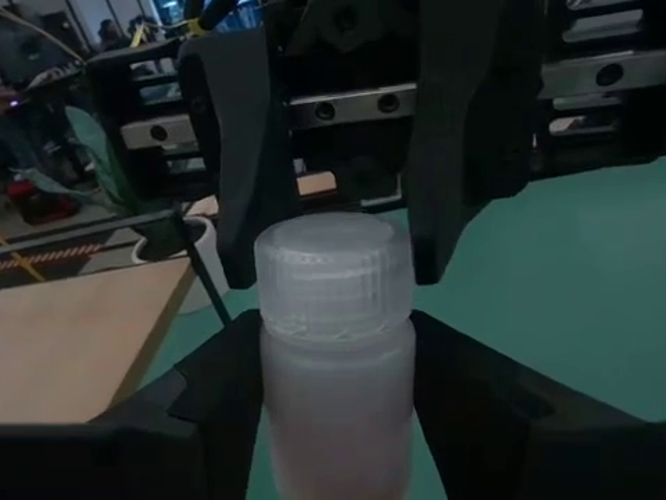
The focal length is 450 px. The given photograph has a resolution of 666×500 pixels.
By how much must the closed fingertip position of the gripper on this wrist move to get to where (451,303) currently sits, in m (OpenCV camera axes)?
(0.104, 0.028, 0.299)

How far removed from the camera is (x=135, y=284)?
0.905 feet

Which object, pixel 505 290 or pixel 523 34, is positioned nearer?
pixel 523 34

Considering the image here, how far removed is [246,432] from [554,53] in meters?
0.135

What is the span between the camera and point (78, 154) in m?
3.817

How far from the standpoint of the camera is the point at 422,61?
4.43 inches

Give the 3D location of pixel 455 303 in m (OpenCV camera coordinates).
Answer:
(0.107, 0.047, 0.408)

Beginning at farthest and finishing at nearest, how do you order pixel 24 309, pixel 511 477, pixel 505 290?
1. pixel 505 290
2. pixel 24 309
3. pixel 511 477

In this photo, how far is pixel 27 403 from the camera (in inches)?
8.02

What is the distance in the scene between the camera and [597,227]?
1.473 ft

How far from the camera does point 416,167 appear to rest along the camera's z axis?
0.094 metres

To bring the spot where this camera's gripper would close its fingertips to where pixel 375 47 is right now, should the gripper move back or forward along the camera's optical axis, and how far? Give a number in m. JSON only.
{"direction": "forward", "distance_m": 0.030}

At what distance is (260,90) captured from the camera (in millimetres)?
119

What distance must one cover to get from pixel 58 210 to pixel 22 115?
0.866 meters

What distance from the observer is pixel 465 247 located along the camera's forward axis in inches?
18.54

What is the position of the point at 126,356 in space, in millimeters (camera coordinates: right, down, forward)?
(-104, 53, 217)

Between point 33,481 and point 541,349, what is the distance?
0.363 metres

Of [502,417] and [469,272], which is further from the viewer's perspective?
[469,272]

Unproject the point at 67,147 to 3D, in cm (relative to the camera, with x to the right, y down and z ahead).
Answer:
(-234.4, -90.1, 375.9)

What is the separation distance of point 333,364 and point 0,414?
20.9cm

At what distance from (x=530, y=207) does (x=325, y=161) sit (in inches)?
15.94

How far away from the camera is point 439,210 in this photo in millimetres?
89

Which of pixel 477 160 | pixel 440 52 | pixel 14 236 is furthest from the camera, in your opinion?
pixel 14 236

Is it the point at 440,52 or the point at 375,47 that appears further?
the point at 375,47

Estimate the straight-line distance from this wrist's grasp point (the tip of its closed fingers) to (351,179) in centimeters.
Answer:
7.3

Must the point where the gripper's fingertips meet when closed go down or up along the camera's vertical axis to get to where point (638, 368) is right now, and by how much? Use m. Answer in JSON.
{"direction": "down", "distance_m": 0.059}

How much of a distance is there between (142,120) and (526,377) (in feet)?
0.467
